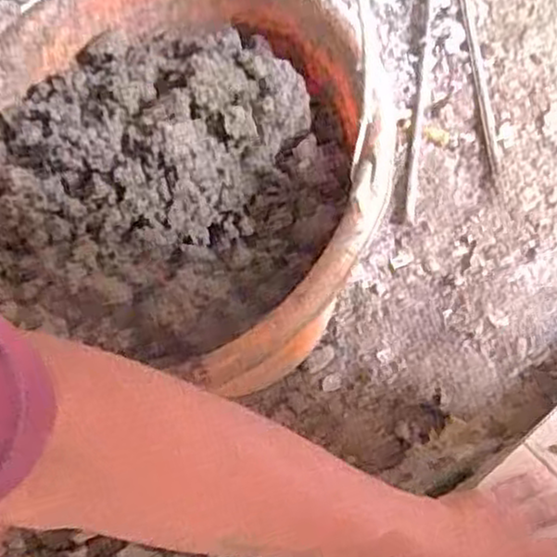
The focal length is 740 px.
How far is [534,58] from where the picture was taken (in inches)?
27.99

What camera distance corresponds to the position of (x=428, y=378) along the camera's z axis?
55.9cm

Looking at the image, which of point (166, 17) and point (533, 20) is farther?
point (533, 20)

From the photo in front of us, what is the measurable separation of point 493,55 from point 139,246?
44.8 centimetres

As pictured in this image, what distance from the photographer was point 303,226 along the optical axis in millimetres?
433

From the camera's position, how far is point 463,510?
16.34 inches

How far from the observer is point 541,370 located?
557mm

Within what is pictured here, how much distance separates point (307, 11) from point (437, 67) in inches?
10.57

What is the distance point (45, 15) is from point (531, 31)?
466 millimetres

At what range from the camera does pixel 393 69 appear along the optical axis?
2.341 ft

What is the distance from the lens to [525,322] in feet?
1.905

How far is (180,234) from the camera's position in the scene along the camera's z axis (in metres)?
0.423

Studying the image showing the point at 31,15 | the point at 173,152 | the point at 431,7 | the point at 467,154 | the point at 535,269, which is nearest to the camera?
the point at 173,152

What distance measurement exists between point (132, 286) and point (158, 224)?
3.7 cm

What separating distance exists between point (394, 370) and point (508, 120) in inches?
10.50

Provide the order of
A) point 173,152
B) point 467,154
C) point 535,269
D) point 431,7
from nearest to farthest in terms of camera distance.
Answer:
1. point 173,152
2. point 535,269
3. point 467,154
4. point 431,7

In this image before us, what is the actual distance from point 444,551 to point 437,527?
14 mm

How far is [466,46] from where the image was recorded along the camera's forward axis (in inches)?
28.23

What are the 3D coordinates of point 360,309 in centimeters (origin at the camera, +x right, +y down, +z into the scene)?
(6.7, 2.7, 58.9)

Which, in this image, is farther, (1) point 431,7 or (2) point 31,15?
(1) point 431,7

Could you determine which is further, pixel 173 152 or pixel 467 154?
pixel 467 154

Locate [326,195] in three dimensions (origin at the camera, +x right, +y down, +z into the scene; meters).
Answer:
(0.029, -0.046, 0.437)

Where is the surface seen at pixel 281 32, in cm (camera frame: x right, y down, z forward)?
(0.3, -15.3, 49.2)
